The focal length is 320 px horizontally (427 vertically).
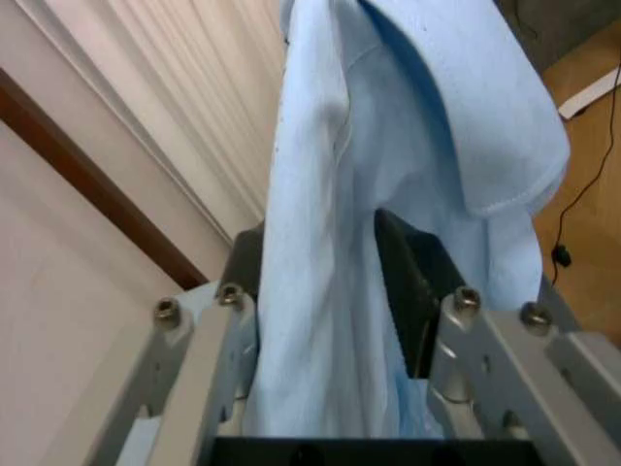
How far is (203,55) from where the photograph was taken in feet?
2.890

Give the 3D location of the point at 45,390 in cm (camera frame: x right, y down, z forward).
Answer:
(-43.0, 19.0, 50.7)

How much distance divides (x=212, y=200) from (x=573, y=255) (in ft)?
3.936

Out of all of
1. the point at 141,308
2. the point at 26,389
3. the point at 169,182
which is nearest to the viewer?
the point at 26,389

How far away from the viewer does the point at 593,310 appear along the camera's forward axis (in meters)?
0.891

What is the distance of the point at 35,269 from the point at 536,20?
71.17 inches

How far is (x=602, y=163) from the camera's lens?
1.047 meters

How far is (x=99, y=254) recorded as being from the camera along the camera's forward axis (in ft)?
2.296

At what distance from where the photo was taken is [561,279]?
975mm

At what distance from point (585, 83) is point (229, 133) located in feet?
4.451

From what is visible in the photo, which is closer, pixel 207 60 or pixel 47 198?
pixel 47 198

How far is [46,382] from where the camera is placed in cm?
51.4

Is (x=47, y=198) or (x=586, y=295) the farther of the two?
(x=586, y=295)

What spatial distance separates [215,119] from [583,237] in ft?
3.938

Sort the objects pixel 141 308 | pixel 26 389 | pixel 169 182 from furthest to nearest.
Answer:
pixel 169 182, pixel 141 308, pixel 26 389

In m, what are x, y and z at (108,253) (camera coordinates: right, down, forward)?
(-0.463, 0.032, 0.720)

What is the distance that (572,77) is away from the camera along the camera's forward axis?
1.252m

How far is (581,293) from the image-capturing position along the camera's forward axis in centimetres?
92.5

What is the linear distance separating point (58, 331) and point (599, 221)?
144.5cm

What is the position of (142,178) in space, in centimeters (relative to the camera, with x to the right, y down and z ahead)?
(-49.3, -12.8, 92.6)

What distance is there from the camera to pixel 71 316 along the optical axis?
1.940 ft

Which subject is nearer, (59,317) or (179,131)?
(59,317)

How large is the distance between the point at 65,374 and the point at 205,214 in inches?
25.65
